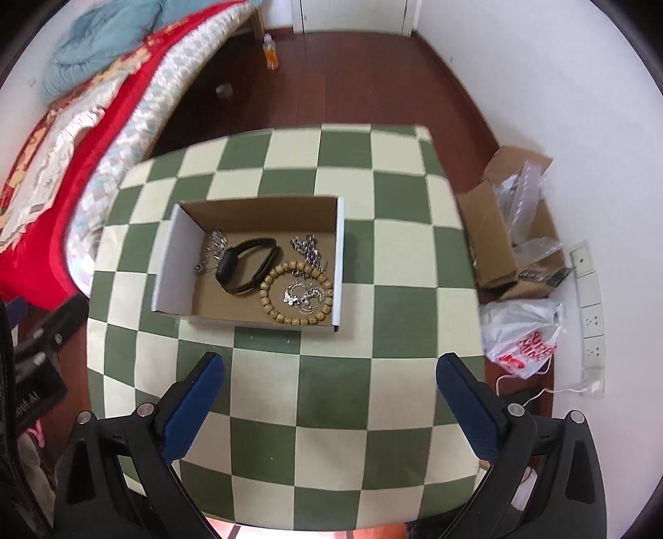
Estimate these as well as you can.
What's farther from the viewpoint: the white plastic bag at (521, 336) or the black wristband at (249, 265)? the white plastic bag
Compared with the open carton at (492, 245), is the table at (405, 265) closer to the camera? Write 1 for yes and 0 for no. 1
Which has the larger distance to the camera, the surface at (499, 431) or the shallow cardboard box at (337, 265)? the shallow cardboard box at (337, 265)
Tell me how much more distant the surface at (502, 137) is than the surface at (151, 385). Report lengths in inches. 19.4 inches
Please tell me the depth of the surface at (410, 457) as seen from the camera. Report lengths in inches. 8.6 inches
